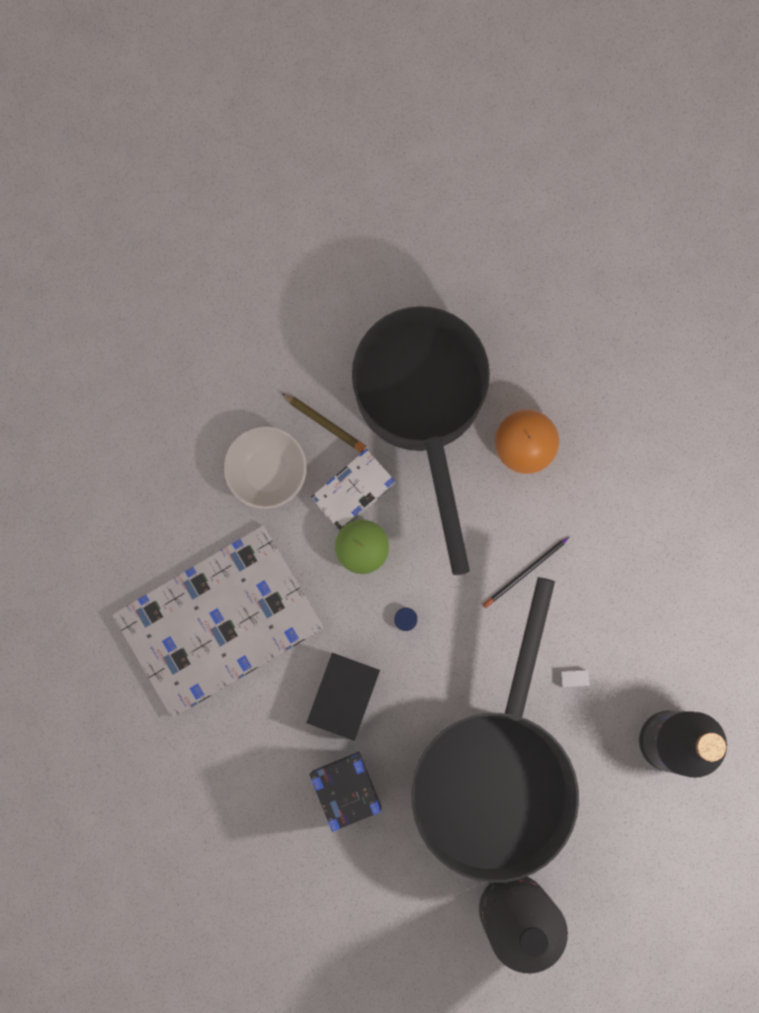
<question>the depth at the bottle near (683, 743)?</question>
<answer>2.05 metres</answer>
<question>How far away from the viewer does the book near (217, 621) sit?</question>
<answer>2.28 metres</answer>
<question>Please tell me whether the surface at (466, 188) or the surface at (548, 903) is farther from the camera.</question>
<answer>the surface at (466, 188)</answer>
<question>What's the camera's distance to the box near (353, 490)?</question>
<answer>2.28 metres</answer>
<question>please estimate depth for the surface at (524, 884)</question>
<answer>2.13 metres</answer>
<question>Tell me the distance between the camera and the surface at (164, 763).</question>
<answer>2.28 metres</answer>
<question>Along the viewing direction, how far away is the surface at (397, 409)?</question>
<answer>2.32 metres</answer>
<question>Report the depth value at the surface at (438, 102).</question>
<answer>2.37 metres</answer>
